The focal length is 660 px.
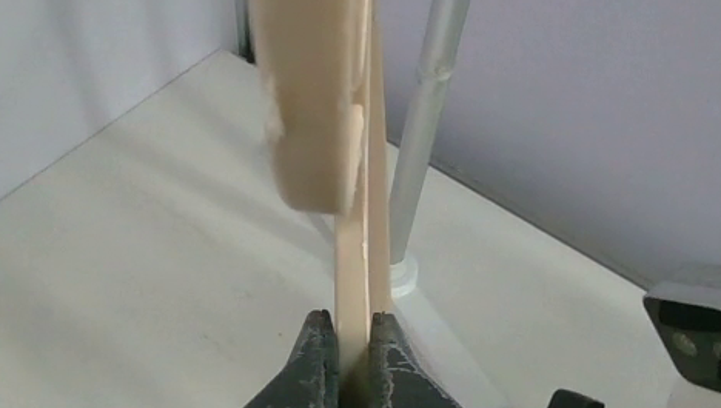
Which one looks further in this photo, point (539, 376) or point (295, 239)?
point (295, 239)

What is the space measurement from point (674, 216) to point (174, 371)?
0.492 m

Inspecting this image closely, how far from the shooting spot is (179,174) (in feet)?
2.239

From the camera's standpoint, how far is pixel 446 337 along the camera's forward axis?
580 millimetres

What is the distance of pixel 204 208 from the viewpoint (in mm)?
659

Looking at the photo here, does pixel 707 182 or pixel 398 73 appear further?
pixel 398 73

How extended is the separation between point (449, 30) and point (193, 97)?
430 millimetres

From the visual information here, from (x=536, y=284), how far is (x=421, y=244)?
11.9cm

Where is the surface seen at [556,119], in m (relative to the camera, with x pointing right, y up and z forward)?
(0.195, 0.083, 0.661)

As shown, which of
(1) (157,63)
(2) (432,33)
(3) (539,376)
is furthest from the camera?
(1) (157,63)

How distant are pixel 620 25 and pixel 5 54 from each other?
1.711 feet

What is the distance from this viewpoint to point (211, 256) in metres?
0.626

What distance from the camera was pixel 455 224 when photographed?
26.60 inches

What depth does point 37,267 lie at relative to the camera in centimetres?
60.0

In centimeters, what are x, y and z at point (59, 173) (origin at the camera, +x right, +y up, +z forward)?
(-30.3, 3.0, 66.9)

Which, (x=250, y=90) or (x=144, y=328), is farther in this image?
(x=250, y=90)

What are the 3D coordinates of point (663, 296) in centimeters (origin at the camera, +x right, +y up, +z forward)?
(11.0, -3.4, 23.7)

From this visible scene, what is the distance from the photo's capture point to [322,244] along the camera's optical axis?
0.646 metres

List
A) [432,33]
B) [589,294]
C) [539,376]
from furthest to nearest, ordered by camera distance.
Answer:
1. [589,294]
2. [539,376]
3. [432,33]

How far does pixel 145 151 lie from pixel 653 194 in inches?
20.34

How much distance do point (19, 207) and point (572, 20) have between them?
1.783 feet

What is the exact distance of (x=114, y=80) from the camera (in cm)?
69.2

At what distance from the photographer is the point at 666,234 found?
664 mm
